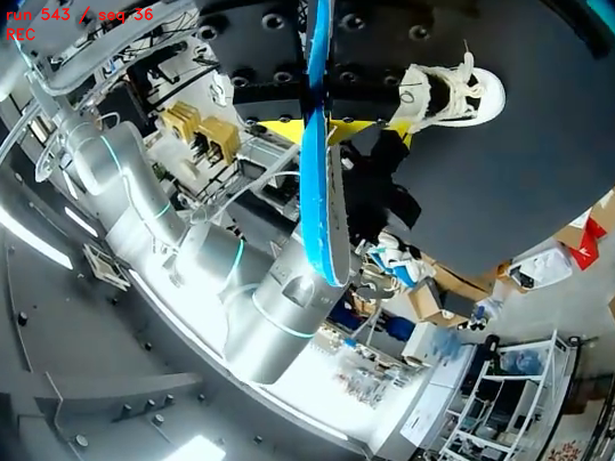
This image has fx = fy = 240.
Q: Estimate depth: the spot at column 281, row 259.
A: It's about 0.29 m away.
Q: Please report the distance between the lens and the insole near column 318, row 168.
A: Roughly 0.09 m from the viewpoint.
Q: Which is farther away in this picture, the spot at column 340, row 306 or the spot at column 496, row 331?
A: Farther: the spot at column 340, row 306
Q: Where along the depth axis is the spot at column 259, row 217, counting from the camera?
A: Depth: 1.41 m.
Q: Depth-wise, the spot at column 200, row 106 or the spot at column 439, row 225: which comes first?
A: The spot at column 439, row 225 is closest.
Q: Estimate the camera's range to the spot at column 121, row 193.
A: Maybe 5.12 m.
